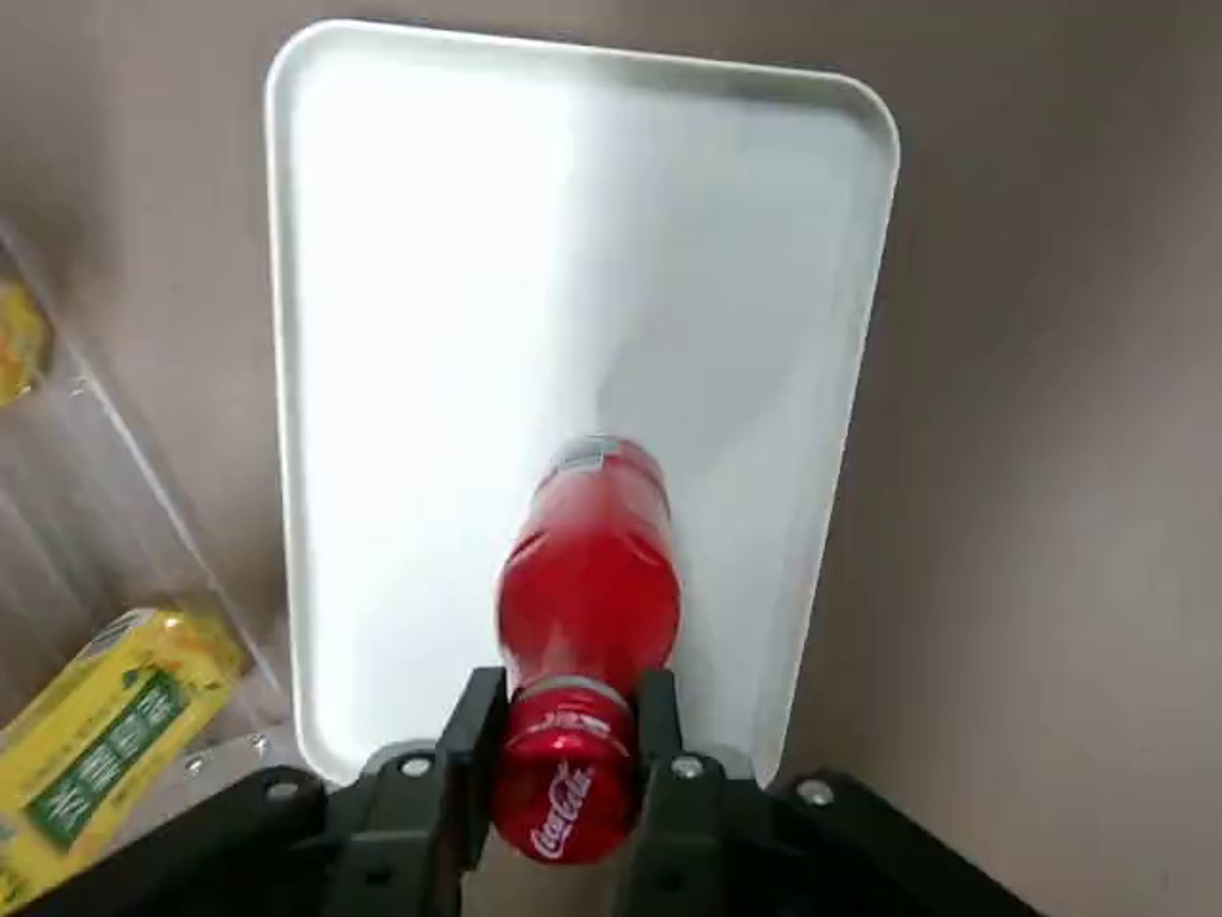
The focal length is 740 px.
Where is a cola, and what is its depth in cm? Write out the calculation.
Pixel: (583, 574)
Opposite edges: (503, 650), (671, 650)
Apparent span = 671 - 503 = 168 px
True span ≈ 4.1 cm
Depth = focal length * true span / apparent span = 740 * 4.1 / 168 = 18.1 cm
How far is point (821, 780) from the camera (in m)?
0.105
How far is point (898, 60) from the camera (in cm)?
31.4
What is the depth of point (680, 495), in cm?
37.3
